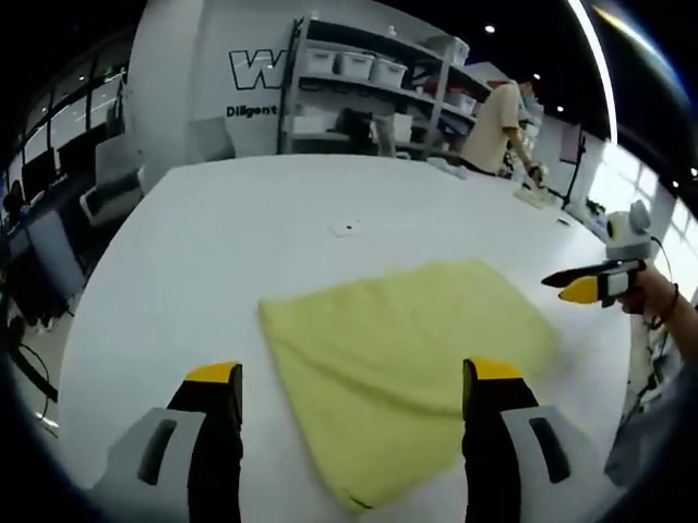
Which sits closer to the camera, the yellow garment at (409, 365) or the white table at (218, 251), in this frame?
The yellow garment sits closer.
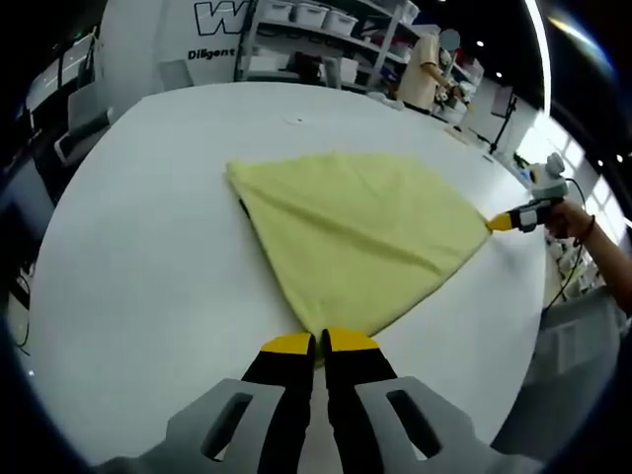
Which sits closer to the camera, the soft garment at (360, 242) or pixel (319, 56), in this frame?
The soft garment at (360, 242) sits closer.
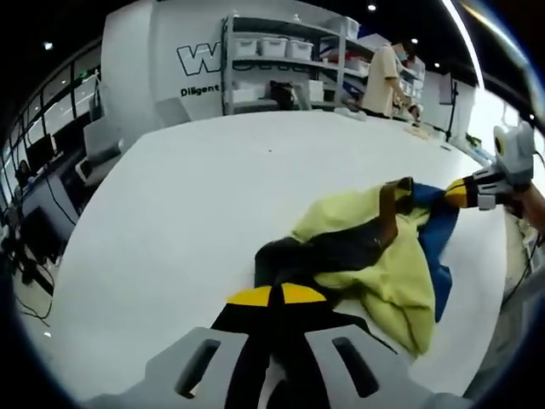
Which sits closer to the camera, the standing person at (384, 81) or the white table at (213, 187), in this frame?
The white table sits closer.
